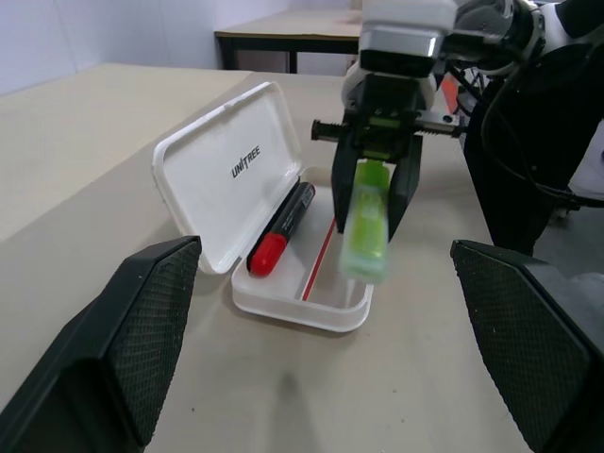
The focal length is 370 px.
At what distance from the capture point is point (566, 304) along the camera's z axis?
0.064 m

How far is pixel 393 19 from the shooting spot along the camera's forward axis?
0.176 m

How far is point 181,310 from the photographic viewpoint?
0.087 meters

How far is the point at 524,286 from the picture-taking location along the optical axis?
71 millimetres

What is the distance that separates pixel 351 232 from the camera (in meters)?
0.195

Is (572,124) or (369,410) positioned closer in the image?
(369,410)

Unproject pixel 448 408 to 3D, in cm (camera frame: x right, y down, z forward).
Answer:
(6.9, 8.5, 17.2)

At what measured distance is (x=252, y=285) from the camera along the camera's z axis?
9.44 inches

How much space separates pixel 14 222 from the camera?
0.313 metres

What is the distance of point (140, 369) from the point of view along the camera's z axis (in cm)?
6.6

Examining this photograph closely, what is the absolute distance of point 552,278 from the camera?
0.071m

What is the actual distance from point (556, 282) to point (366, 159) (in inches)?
7.16

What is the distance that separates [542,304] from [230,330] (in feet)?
0.568

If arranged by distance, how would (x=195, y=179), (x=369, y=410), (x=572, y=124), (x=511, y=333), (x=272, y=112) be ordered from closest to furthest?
(x=511, y=333)
(x=369, y=410)
(x=195, y=179)
(x=272, y=112)
(x=572, y=124)

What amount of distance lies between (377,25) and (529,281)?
6.07 inches

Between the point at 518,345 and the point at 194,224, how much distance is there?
181mm

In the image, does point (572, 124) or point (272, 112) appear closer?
point (272, 112)

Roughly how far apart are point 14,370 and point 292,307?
14.8cm

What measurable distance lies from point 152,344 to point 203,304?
6.47 inches

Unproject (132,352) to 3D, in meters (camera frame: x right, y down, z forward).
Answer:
(-0.029, 0.021, 0.063)

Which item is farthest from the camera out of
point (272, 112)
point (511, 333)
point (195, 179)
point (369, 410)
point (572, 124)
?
point (572, 124)

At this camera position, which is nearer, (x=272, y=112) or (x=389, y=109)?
(x=389, y=109)

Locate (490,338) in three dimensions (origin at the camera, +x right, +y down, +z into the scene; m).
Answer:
(0.042, 0.025, 0.082)
